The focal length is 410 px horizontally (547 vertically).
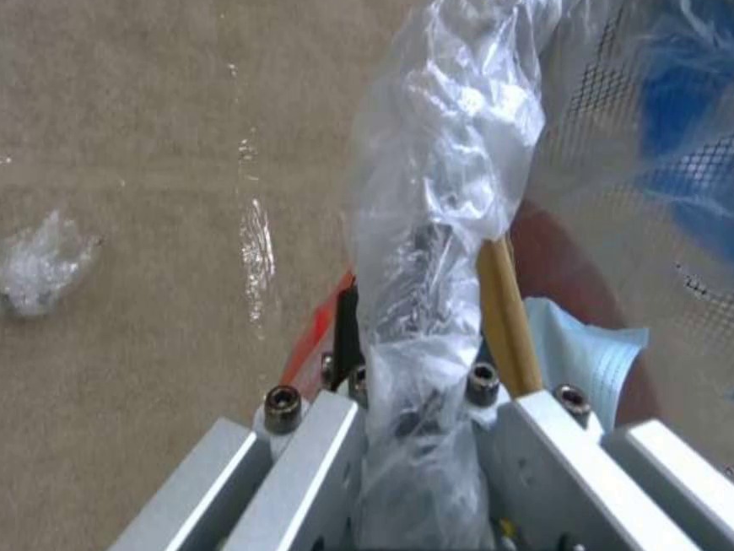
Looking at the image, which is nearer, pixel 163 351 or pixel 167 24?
pixel 163 351

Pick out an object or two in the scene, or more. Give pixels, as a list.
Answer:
- clear plastic scrap (29, 263)

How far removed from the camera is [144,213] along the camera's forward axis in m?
0.497

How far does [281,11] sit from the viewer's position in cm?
74.7

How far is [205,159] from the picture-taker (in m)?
0.559

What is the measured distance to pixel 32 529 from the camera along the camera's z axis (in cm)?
35.4

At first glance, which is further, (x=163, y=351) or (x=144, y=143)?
(x=144, y=143)

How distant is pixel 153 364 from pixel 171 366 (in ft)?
0.059

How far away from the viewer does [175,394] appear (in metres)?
0.439

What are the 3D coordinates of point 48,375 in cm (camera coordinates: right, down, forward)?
(-31.6, 7.5, 39.8)

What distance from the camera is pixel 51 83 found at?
1.669 ft

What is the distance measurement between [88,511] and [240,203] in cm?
31.2

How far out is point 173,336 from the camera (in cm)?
45.9

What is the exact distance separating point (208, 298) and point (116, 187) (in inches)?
6.03

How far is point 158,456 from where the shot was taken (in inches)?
16.25

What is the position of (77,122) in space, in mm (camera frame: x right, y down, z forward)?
(-361, -143, 503)

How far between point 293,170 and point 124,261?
0.248 metres

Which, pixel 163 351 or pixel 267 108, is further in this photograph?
pixel 267 108
